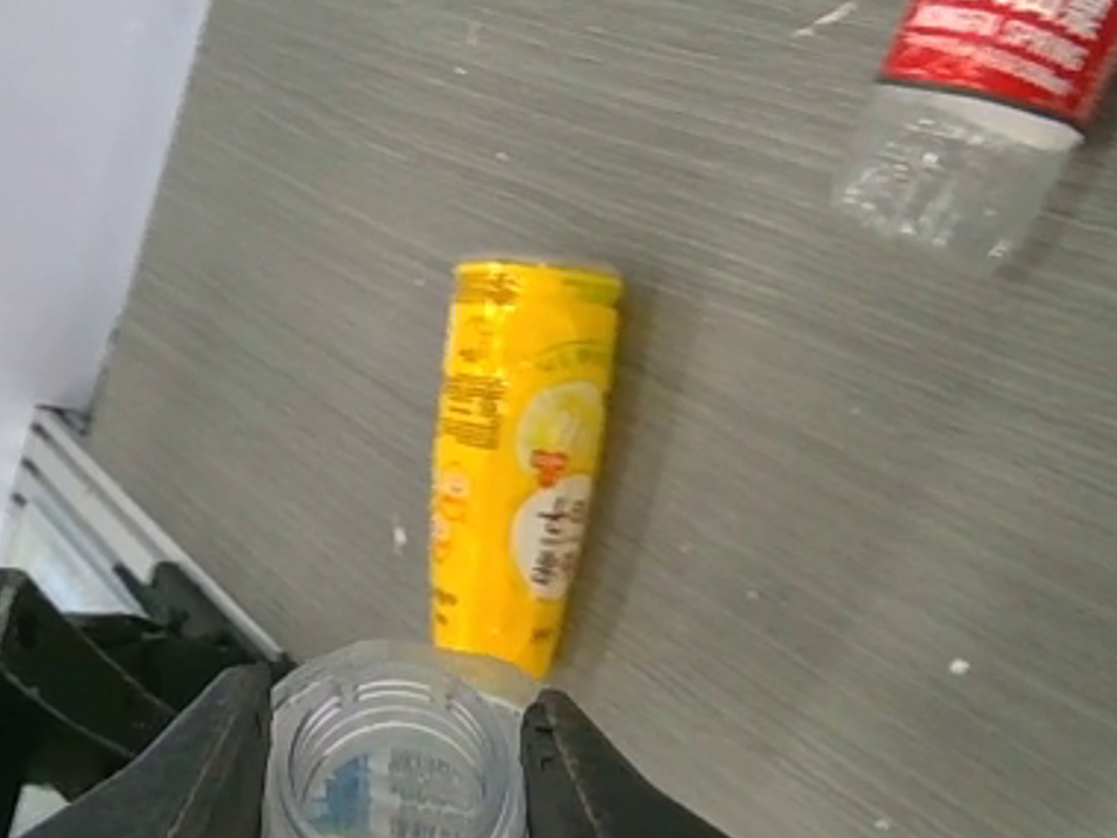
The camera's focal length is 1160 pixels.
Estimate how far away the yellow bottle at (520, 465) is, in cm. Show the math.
Physical span ≈ 6.4 cm
Edges: (436, 456), (594, 474)
Span in the image = √((594 − 436)² + (474 − 456)²) = 159 px
Depth = focal length × physical span ÷ span in the image = 1160 × 6.4 ÷ 159 = 46.7 cm
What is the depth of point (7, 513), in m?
0.894
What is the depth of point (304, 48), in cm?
64.3
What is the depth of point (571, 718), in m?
0.127
